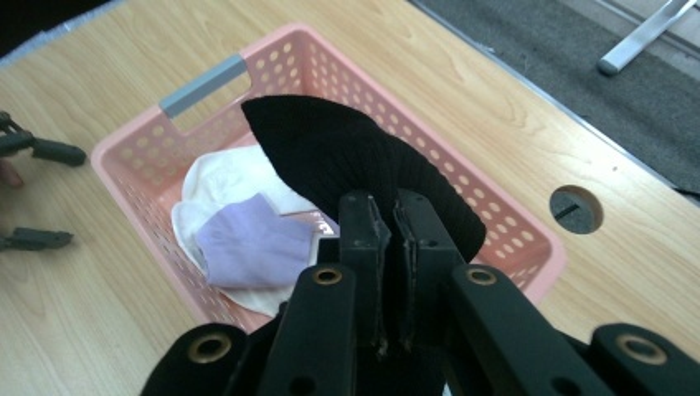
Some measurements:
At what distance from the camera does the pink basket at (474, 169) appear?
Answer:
Maybe 26.2 cm.
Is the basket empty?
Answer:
No, it has fabric items in it.
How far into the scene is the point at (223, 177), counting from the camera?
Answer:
About 34.4 cm.
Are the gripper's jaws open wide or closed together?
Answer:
The jaws are closed together on the fabric.
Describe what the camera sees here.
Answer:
A black gripper is holding a dark ribbed knit item over a pink plastic basket on a light wood-look table. White and light purple fabric items lie inside the basket. Part of another black gripper shows at the left, and a grey floor is visible at the upper right.
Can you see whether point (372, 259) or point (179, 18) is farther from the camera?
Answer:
Point (179, 18) lies farther out.
